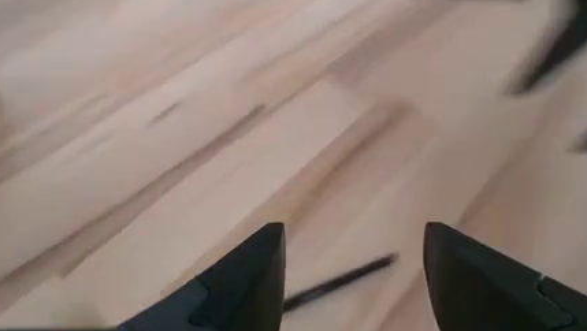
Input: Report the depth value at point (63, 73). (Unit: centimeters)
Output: About 30.1 cm.
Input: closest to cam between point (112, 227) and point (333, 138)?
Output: Point (112, 227).
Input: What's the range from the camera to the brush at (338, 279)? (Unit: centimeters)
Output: About 24.0 cm.
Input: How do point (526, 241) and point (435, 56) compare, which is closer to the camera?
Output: Point (526, 241).
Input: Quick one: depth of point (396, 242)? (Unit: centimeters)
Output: About 25.4 cm.
